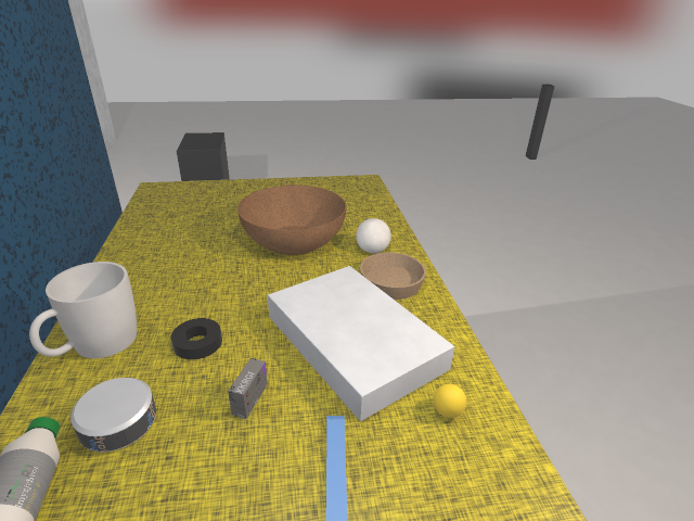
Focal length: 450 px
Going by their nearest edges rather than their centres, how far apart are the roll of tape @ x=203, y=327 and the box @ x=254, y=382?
8.4 cm.
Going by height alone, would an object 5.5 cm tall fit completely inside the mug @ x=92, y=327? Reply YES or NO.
YES.
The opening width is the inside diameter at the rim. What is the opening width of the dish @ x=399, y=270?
10.7 cm.
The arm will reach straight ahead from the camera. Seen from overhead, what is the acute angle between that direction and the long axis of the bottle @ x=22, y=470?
11 deg.
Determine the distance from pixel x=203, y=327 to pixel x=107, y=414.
18.3 cm.
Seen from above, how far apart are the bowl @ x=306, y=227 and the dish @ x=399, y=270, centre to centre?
23.6 cm.
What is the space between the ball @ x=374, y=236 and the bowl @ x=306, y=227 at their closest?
3.0 cm.
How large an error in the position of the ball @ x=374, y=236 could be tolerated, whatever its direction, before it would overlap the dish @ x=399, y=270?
2.4 cm.
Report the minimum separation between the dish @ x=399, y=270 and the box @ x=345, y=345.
1.3 cm.
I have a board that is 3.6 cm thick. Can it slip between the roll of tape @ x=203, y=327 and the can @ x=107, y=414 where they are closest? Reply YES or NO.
YES.
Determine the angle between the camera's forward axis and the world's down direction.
59 deg.
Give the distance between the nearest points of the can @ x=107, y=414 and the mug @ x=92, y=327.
7.9 cm.
